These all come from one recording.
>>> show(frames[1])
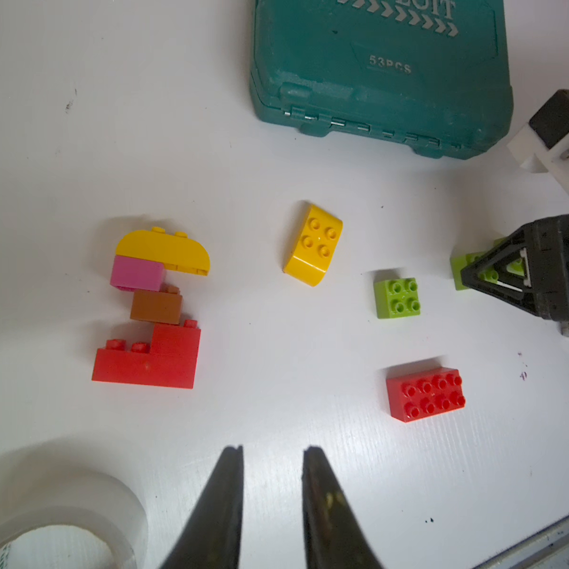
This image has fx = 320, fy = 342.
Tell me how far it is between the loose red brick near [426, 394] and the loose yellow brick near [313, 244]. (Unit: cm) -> About 15.4cm.
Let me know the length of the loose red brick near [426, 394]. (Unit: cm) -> About 6.6cm.
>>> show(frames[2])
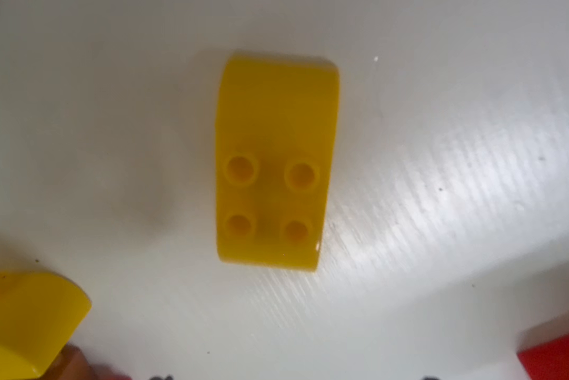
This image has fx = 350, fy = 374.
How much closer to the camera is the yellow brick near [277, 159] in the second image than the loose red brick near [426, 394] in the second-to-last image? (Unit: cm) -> 17.6cm.
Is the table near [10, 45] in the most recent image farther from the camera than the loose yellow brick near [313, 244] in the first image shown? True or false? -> False.
